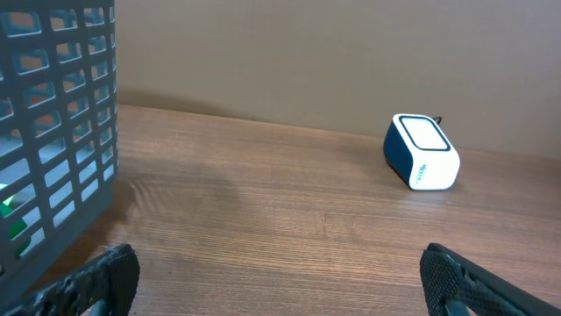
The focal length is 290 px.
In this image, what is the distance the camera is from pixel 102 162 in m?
0.30

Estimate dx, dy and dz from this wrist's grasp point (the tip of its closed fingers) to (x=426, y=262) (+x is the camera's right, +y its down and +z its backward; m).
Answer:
(0.049, 0.000, 0.003)

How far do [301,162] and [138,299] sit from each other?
315mm

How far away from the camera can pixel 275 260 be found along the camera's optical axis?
1.001 ft

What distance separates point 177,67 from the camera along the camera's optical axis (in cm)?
57.2

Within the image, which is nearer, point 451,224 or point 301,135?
point 451,224

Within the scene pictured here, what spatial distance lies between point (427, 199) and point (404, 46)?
290 mm

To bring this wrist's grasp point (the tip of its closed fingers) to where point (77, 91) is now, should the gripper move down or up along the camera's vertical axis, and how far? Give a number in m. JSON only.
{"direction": "up", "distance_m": 0.090}

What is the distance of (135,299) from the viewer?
247 millimetres

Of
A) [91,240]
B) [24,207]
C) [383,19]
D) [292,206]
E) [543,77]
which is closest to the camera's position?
[24,207]

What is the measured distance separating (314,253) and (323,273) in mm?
27

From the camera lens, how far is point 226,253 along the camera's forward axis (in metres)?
0.30

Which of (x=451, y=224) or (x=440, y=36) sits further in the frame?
(x=440, y=36)

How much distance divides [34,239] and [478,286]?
11.75 inches

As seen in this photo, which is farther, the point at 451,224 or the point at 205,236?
the point at 451,224

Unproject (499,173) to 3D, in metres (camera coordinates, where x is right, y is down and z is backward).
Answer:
(0.431, 0.029, -0.556)

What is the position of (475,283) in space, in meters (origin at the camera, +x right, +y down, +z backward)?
(0.048, 0.031, -0.070)

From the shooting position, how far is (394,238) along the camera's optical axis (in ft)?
1.18

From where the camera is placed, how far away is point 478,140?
63.4 centimetres

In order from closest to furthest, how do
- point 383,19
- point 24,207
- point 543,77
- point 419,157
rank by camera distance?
point 24,207, point 419,157, point 383,19, point 543,77

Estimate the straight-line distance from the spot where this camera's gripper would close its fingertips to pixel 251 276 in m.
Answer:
0.21

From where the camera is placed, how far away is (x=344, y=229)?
362 millimetres

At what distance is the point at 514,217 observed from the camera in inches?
17.06

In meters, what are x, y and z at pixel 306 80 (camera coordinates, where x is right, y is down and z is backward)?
(0.051, -0.158, -0.576)

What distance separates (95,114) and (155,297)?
0.18m

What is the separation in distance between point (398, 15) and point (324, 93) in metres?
0.19

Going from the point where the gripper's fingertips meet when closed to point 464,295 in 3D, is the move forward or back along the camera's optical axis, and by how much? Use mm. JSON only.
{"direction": "back", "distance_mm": 21}
